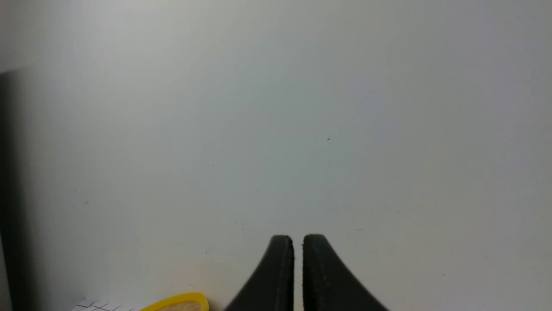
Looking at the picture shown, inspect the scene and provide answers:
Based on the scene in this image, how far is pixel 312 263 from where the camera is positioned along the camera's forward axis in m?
0.096

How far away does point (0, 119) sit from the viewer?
522 millimetres

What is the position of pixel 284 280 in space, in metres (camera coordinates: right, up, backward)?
(0.000, -0.026, -0.088)

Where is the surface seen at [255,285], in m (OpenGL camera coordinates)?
(-0.006, -0.027, -0.086)

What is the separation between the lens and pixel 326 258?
0.098 metres

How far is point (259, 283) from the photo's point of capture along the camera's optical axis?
8.7 centimetres

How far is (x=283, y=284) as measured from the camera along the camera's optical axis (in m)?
0.086

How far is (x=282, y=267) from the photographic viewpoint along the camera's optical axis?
93mm

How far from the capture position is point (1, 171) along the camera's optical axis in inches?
21.01

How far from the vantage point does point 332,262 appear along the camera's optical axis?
0.096 meters

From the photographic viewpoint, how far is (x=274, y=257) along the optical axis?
99mm
